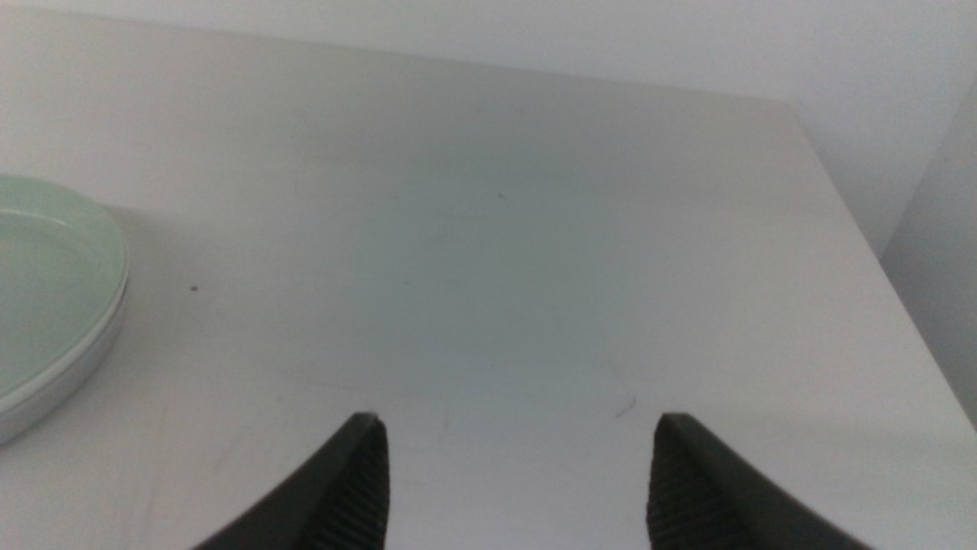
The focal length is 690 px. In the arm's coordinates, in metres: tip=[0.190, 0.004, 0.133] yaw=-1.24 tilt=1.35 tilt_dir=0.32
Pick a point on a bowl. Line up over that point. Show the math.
Bowl: at (46, 291)
Spot straight below the gripper: below the picture
Gap right in the picture ≈ -0.204 m
Gap up in the picture ≈ 0.177 m
Picture right, in the arm's axes = (cos(yaw), sin(yaw)) = (cos(-1.24), sin(-1.24)) = (0.325, -0.946)
Picture up, in the arm's axes = (-sin(yaw), cos(yaw)) = (0.946, 0.325)
Move = gap right * picture right + gap up * picture up = -0.204 * (0.325, -0.946) + 0.177 * (0.946, 0.325) = (0.101, 0.251) m
Goal = tip + move = (0.190, 0.004) + (0.101, 0.251) = (0.291, 0.255) m
Length of the move = sqrt(0.101^2 + 0.251^2) = 0.271 m
Lined up to begin with (within 0.02 m)? 0.271 >= 0.02, so no
